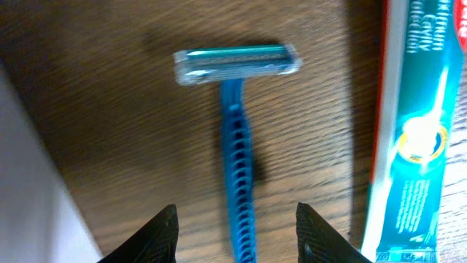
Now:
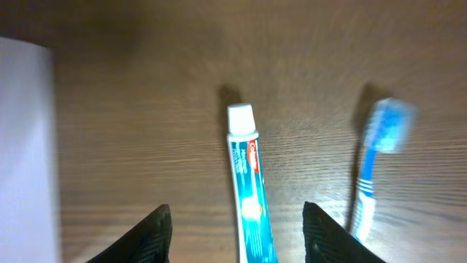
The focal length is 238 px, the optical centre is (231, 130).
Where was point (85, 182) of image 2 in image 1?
[110, 193]
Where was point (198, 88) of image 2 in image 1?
out of view
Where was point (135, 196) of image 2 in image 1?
[184, 194]
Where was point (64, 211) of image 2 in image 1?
[102, 239]
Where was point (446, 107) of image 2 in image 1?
out of view
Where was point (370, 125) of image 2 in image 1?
out of view
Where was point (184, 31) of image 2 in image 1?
out of view
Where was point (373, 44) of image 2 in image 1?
out of view
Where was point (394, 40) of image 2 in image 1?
out of view
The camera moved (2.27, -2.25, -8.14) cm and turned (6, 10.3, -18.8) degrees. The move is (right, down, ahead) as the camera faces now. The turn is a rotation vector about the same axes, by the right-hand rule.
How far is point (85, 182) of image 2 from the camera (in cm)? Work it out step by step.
Same point in image 1: (110, 193)
Lens distortion: small
With the camera's turn undone = (110, 193) rotated by (-6, -10.3, 18.8) degrees = (25, 173)
Shift in x = 25 - 85 = -60 px
Pixels from centre = 25 - 231 = -206 px
Depth = (focal length · move right - pixels from centre · move ahead) / shift = (238 · 2.27 - (-206) · (-8.14)) / (-60) = (540.26 - 1676.84) / (-60) = -1136.58 / (-60) = 18.9 cm
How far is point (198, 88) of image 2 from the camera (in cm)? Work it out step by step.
Same point in image 1: out of view, so can't triangulate
Depth ≈ 17.5 cm
